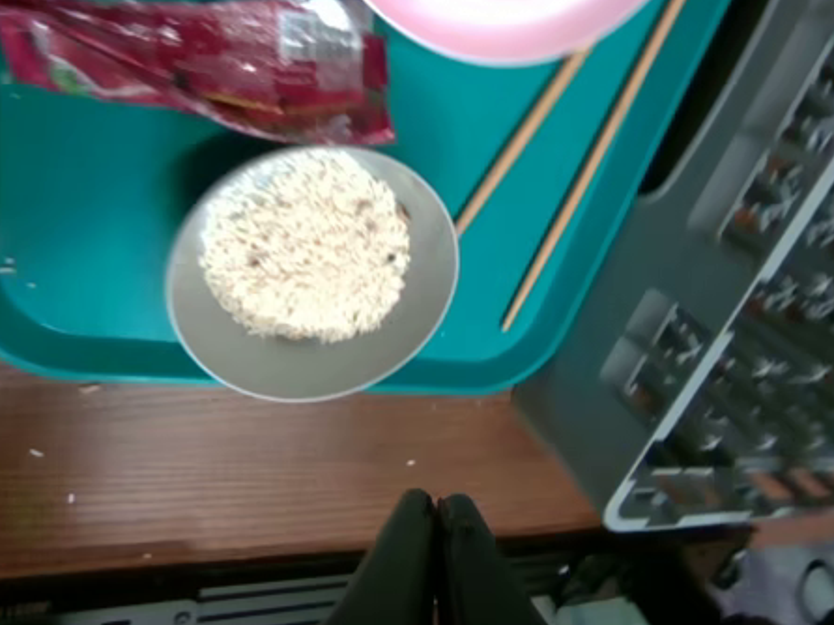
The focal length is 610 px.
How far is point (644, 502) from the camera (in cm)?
37.0
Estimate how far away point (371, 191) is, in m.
0.277
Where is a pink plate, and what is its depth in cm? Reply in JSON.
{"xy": [503, 2], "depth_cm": 24.8}
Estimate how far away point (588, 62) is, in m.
0.293
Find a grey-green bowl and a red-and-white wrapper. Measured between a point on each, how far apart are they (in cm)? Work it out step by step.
Grey-green bowl: at (311, 272), depth ≈ 27.6 cm
Red-and-white wrapper: at (193, 57), depth ≈ 21.8 cm
Difference in the image plane ≈ 8.1 cm
Depth difference = 27.6 - 21.8 = 5.8 cm
Distance = sqrt(difference in the image plane^2 + depth difference^2) = sqrt(8.1^2 + 5.8^2) = 10.0 cm
